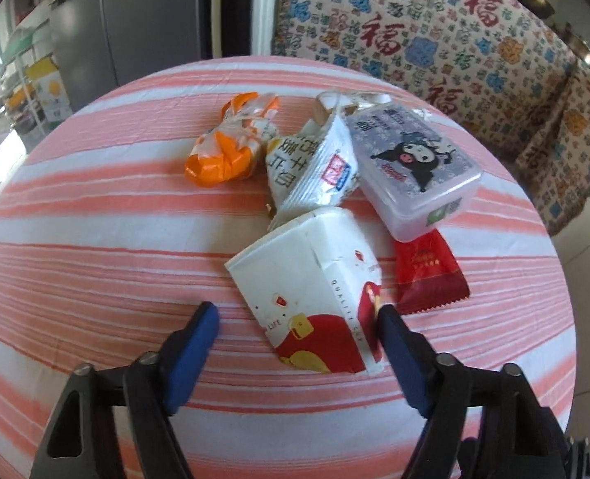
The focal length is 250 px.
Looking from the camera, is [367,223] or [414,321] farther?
[367,223]

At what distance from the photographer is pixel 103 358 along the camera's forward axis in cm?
9.0

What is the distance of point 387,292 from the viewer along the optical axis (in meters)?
0.128

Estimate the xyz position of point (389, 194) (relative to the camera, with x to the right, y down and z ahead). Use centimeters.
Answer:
(4.4, -2.1, 11.2)

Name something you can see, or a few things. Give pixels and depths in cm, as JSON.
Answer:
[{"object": "white-and-red paper carton", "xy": [319, 286], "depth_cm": 10.1}, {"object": "flat red sachet", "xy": [426, 274], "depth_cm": 11.8}, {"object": "round bench", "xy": [93, 224], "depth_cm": 12.9}, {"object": "cartoon lid", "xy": [418, 171], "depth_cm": 10.7}, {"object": "orange-and-white wrapper", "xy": [233, 142], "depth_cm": 13.4}]

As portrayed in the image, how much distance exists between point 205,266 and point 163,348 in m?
0.056

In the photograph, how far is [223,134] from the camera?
0.136 meters

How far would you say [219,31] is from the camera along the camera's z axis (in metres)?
0.509

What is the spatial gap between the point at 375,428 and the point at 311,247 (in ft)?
0.300

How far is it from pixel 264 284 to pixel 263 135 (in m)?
0.090

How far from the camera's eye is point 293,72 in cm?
27.1

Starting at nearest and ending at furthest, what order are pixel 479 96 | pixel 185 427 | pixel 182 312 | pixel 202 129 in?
pixel 185 427 → pixel 182 312 → pixel 202 129 → pixel 479 96

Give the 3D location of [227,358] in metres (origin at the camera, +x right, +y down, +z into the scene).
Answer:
(-0.031, 0.054, 0.103)

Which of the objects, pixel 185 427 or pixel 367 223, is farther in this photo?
pixel 367 223

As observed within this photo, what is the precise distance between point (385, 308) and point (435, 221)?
0.179ft

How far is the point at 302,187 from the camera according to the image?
113 mm

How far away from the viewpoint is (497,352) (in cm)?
11.1

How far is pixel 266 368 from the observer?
0.103 metres
